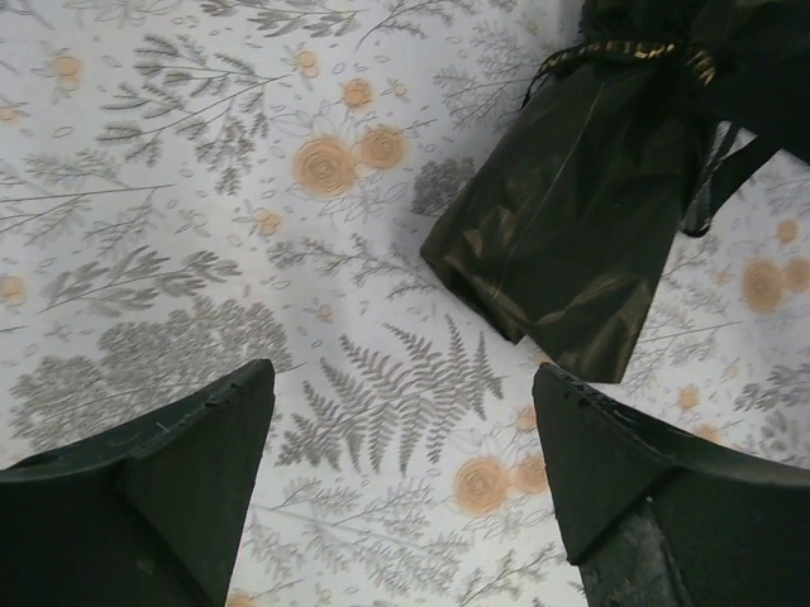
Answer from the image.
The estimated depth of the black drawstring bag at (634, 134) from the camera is 287 millimetres.
